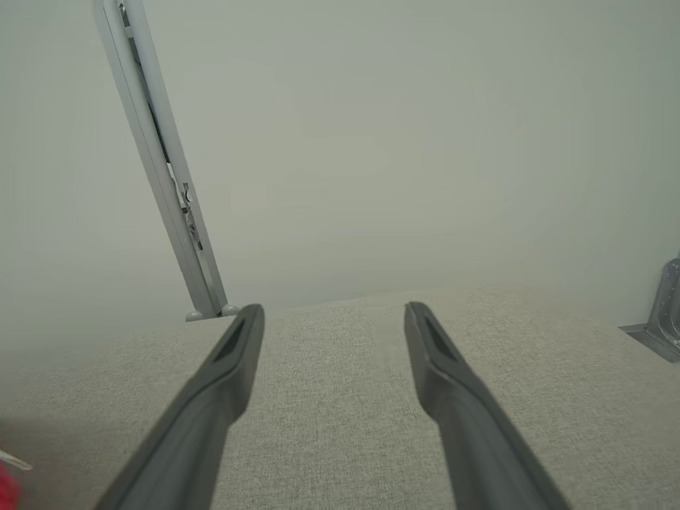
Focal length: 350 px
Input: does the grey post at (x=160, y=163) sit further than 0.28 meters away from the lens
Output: Yep.
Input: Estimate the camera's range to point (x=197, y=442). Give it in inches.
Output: 2.4 inches.
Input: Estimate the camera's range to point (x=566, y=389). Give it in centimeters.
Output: 27.1 centimeters.
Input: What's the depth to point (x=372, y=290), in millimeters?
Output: 748 millimeters.
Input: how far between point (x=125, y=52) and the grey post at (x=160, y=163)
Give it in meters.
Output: 0.175 meters.
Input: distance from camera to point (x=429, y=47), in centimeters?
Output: 59.3 centimeters.
